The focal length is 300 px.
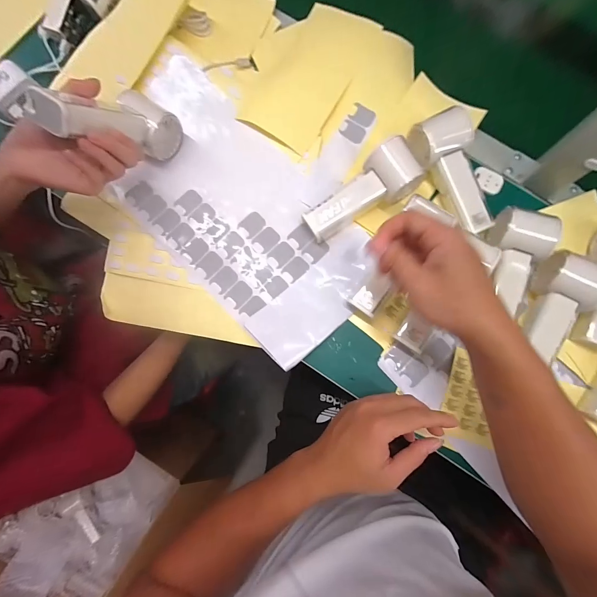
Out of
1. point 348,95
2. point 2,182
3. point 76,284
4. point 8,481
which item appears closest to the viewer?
point 8,481

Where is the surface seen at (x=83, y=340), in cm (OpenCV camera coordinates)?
(-30.6, 6.3, 43.8)

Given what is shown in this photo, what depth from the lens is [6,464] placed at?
236mm

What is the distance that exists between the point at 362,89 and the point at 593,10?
0.772 meters

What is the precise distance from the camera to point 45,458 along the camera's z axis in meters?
0.261

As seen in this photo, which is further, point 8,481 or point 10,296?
point 10,296

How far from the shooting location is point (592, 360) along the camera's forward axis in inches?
13.78

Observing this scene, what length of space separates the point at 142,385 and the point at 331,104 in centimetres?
46.4

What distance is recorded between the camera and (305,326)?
369 mm

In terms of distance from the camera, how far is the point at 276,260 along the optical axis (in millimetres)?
387

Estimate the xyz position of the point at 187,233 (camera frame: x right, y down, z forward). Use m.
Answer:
(-0.139, -0.080, 0.395)

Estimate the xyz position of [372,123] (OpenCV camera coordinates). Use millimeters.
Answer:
(100, -230, 415)

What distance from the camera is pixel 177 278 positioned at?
39.2 cm

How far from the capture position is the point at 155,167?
0.408m

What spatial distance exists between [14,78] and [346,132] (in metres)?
0.424

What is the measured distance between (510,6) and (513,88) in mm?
194

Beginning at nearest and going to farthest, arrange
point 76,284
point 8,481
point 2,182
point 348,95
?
point 8,481 < point 2,182 < point 348,95 < point 76,284

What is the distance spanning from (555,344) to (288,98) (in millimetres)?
453

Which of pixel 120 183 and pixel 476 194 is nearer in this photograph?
pixel 476 194

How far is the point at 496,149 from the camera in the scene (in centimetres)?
40.6

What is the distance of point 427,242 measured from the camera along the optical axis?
0.247 m

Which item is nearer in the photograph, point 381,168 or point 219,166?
point 381,168

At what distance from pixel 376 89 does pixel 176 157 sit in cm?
28.0
